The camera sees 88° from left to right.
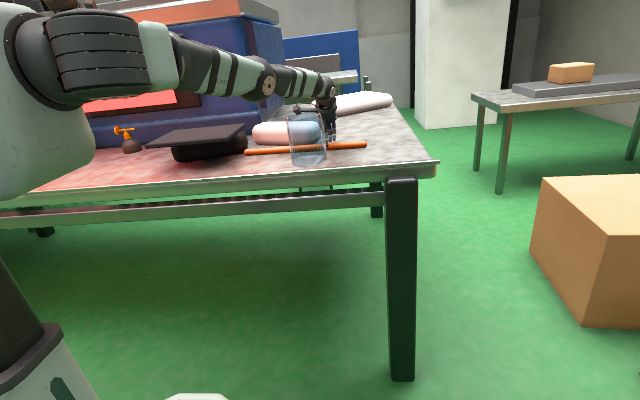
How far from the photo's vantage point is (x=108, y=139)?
1.476 meters

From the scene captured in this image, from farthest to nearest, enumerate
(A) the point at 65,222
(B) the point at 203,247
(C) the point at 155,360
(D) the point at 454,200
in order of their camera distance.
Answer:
(D) the point at 454,200 > (B) the point at 203,247 > (C) the point at 155,360 > (A) the point at 65,222

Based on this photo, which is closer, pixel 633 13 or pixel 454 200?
pixel 454 200

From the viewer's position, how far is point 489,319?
145.2 cm

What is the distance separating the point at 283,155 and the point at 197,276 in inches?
48.42

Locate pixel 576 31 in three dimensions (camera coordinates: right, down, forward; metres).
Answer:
(3.372, -2.215, 4.331)

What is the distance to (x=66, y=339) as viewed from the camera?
1.628 meters

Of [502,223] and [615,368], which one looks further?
[502,223]

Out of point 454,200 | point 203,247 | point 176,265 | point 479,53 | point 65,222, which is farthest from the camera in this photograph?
point 479,53

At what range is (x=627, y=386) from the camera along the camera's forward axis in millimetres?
1130

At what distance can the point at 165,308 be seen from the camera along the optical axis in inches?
69.03

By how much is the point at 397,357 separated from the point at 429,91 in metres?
3.714

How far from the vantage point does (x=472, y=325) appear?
56.41 inches

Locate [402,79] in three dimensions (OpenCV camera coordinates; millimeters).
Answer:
(1421, -2075, 5673)

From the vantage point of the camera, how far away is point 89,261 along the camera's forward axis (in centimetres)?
227.9

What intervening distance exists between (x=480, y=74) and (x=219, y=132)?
12.908 feet

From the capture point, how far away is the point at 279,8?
5421 mm

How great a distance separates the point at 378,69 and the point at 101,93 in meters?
5.773

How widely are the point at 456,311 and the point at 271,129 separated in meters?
1.157

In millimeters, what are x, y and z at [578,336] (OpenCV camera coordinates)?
(1041, 550, 1326)

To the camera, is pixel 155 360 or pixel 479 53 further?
pixel 479 53

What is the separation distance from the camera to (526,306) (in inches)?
58.85

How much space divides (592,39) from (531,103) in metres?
3.041
